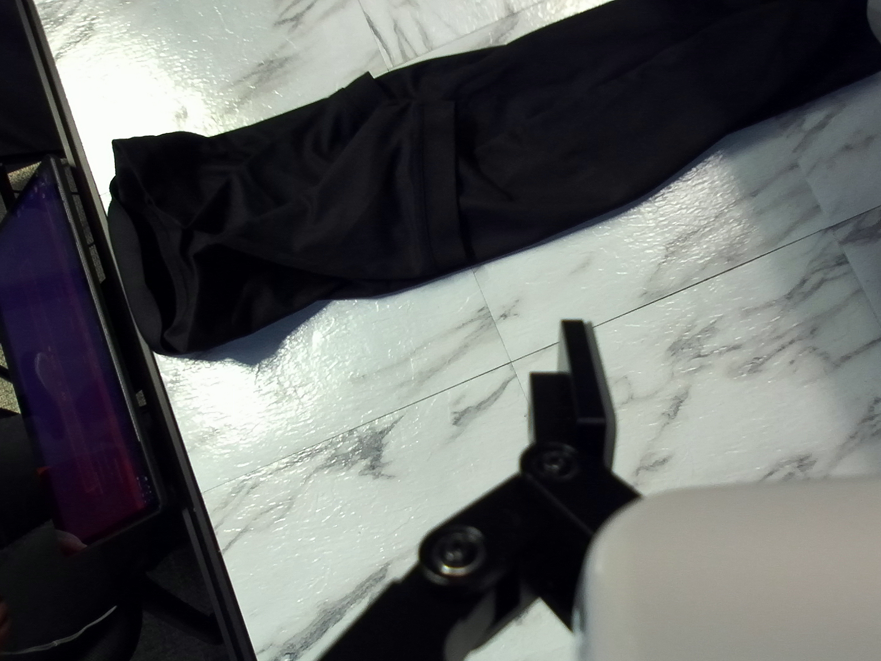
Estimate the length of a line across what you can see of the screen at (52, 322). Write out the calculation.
Actual size ≈ 35.5 cm
Edges: (18, 200), (112, 533)
Apparent size = √((112 - 18)² + (533 - 200)²) = 346 px
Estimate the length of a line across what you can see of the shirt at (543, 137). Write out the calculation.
Actual size ≈ 69.4 cm
Edges: (131, 253), (879, 43)
Apparent size = √((879 - 131)² + (253 - 43)²) = 777 px
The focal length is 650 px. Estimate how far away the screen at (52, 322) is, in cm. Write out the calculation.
Depth = focal length × actual size / apparent size = 650 × 35.5 / 346 = 66.7 cm
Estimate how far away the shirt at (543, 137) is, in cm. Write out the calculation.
Depth = focal length × actual size / apparent size = 650 × 69.4 / 777 = 58.1 cm
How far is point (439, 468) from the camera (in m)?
0.57
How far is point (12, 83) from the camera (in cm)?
130.4
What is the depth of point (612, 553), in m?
0.07
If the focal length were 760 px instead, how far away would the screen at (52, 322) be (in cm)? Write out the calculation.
Depth = focal length × actual size / apparent size = 760 × 35.5 / 346 = 78.0 cm
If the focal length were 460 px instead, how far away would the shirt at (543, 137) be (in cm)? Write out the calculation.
Depth = focal length × actual size / apparent size = 460 × 69.4 / 777 = 41.1 cm
